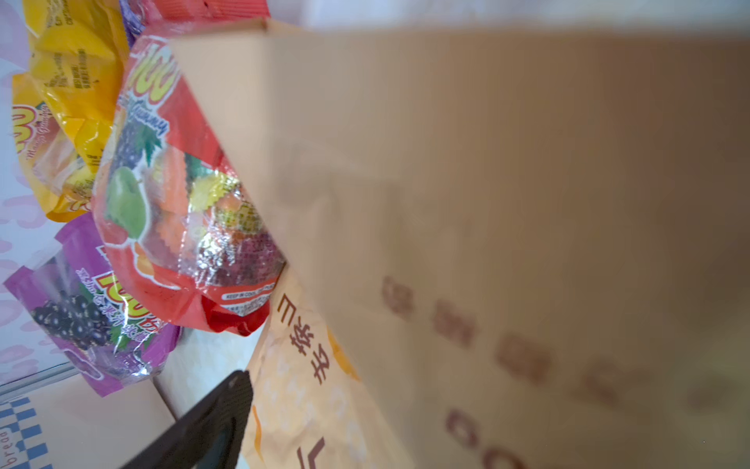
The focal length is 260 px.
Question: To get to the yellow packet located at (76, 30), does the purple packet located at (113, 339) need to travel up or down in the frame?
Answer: up

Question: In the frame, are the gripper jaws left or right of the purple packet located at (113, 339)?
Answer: right

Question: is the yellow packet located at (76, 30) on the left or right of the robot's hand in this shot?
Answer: left

